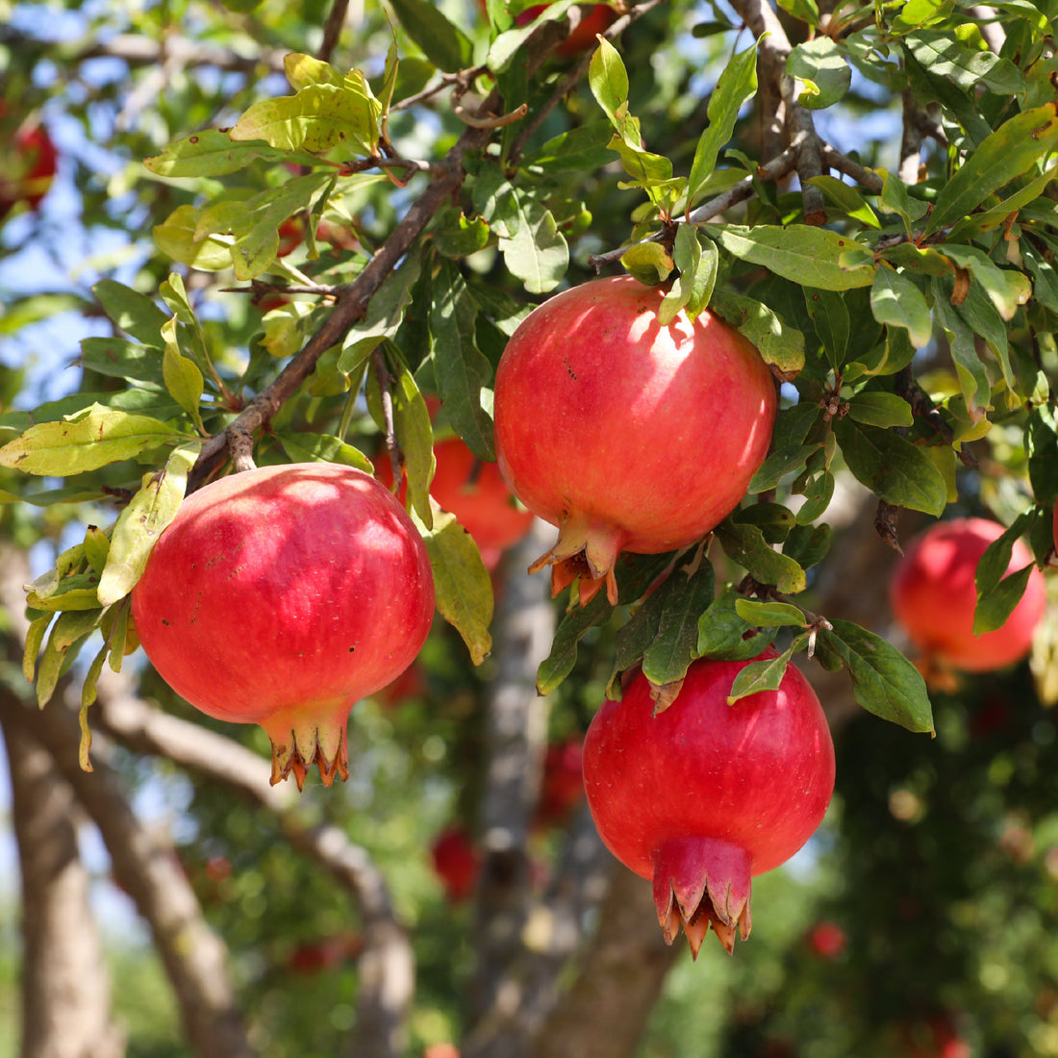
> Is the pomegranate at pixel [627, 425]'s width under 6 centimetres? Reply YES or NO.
NO
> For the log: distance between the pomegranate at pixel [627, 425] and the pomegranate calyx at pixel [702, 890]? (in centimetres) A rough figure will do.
Approximately 15 centimetres.
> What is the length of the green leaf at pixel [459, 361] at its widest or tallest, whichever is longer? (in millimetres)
Best guess, 71 millimetres.
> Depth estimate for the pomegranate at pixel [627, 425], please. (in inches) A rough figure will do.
19 inches, roughly.
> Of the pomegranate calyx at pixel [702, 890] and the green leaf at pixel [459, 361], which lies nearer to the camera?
The pomegranate calyx is nearer the lens.
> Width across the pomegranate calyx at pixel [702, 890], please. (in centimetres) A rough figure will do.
Looks like 3 centimetres.
